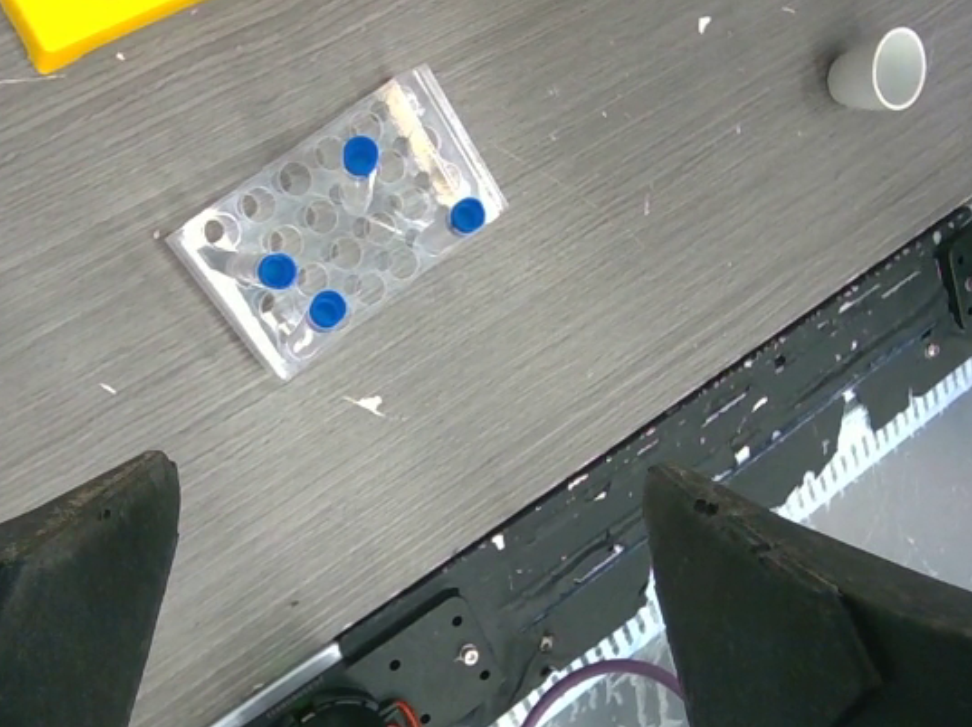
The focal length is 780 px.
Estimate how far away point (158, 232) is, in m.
0.335
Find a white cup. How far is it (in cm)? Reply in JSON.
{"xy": [876, 75], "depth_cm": 44.4}
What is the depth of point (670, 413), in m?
0.467
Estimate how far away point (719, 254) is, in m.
0.462
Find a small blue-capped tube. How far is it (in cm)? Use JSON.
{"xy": [467, 214], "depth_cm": 30.1}
